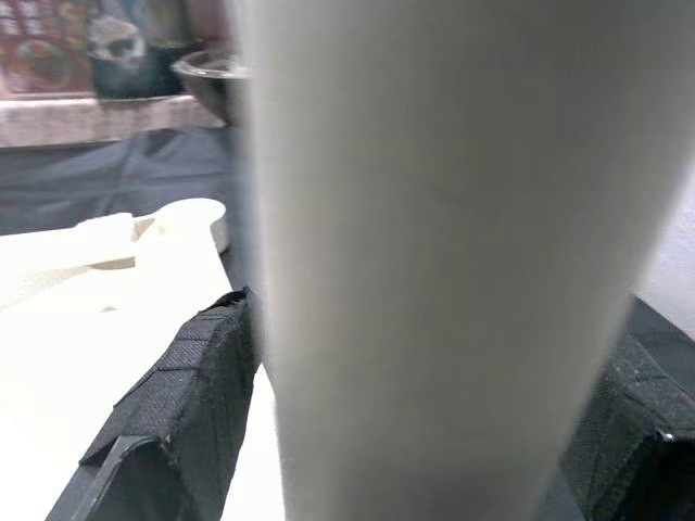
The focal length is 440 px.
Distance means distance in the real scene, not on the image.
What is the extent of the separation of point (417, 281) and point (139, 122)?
0.59m

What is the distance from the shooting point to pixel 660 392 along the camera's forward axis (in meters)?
0.06

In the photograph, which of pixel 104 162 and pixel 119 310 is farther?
pixel 104 162

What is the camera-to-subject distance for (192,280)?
262 mm

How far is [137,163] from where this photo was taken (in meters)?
0.45

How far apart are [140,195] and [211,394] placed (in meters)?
0.37

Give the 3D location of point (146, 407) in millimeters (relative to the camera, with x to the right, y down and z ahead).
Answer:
(-28, 21, 60)

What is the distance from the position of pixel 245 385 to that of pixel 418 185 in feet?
0.20

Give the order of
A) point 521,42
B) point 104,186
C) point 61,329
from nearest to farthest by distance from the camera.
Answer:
point 521,42 → point 61,329 → point 104,186

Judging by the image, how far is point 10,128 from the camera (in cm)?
54.2

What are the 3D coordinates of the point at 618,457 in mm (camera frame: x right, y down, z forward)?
(38, 29, 62)

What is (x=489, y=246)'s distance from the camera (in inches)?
1.36

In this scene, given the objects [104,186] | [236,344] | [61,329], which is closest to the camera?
[236,344]

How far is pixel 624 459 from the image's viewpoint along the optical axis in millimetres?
62

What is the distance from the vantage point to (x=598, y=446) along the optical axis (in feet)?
0.21

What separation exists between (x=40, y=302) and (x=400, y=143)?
311 mm

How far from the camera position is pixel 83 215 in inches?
14.17

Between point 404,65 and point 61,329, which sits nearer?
point 404,65

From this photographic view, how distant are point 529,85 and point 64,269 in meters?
0.32

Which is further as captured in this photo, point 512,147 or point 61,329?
point 61,329

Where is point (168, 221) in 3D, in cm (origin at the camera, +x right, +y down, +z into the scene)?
(-12.8, -2.3, 31.1)

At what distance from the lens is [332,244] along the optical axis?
1.45 inches

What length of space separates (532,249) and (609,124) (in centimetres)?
1.1
